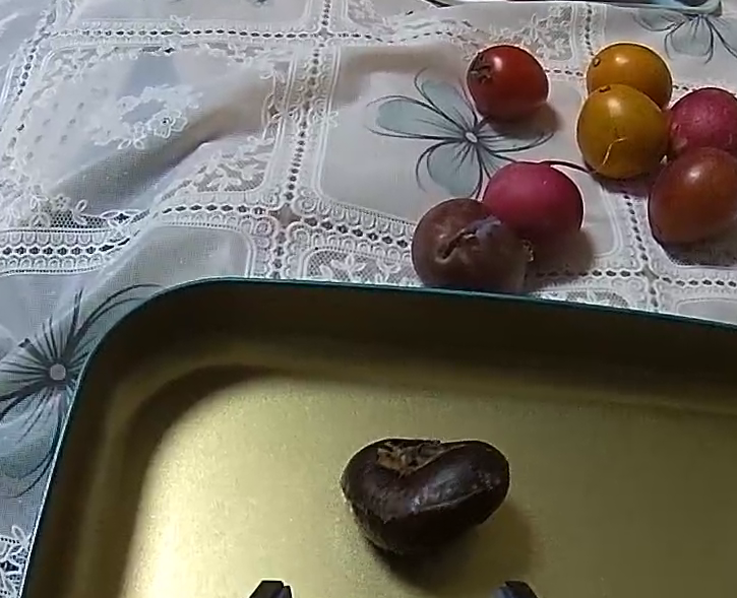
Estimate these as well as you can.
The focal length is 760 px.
the depth at point (700, 500) in inches? Round it.
9
What's the camera depth reading for point (572, 470) in inches? Round it.
9
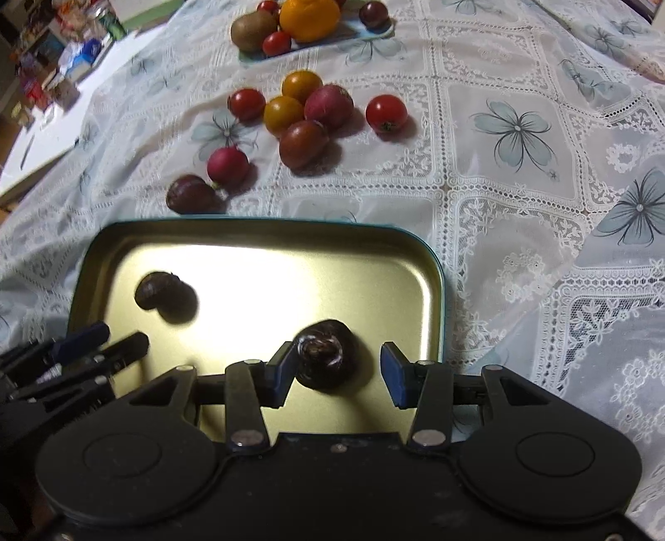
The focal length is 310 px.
the depth at point (388, 180) in inches? Round it.
9
What's the camera depth reading for point (170, 70) in inches? Round it.
13
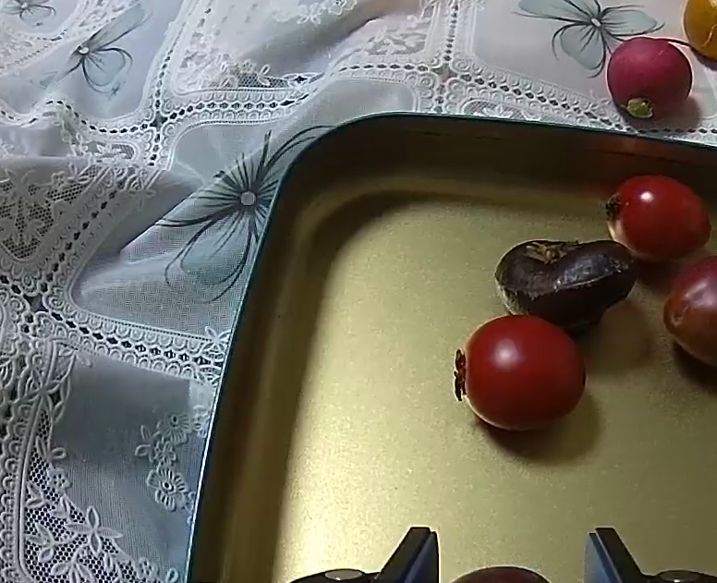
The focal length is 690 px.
the depth at point (413, 272) in inches? Round it.
9
What's the camera depth reading for point (550, 292) in inches? Round it.
8
